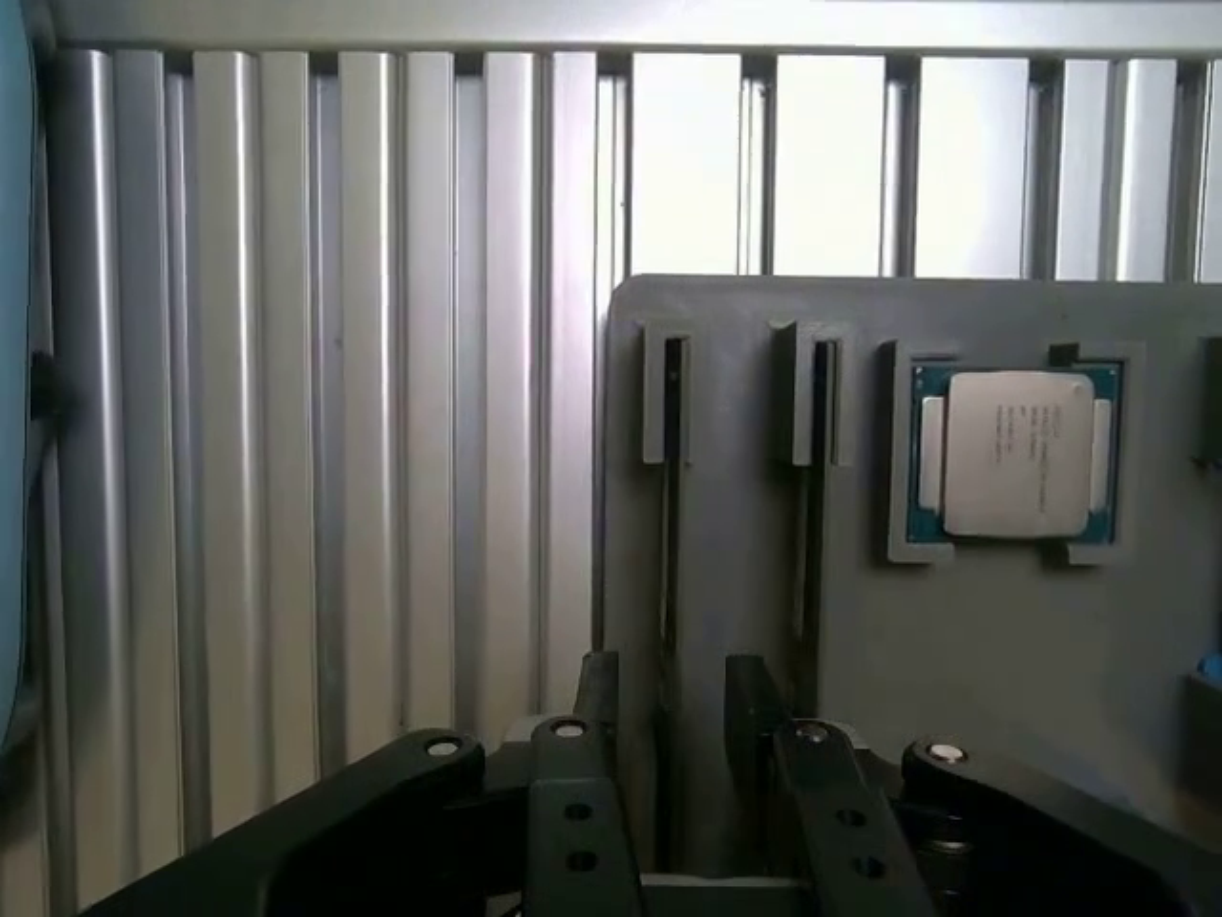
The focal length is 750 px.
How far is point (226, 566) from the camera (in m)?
0.214
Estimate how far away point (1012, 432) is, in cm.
18.9
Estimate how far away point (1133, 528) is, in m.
0.193
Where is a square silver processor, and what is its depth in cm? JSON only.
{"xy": [1020, 428], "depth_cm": 18.9}
